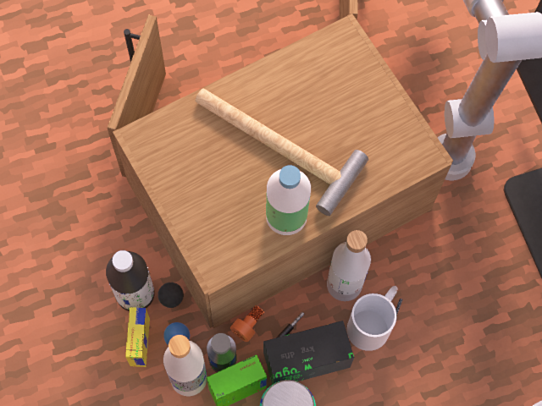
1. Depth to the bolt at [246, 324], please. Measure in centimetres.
168
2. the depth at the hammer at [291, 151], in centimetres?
159
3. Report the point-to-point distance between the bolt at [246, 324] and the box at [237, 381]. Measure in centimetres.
12
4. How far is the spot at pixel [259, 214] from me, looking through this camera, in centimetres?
158
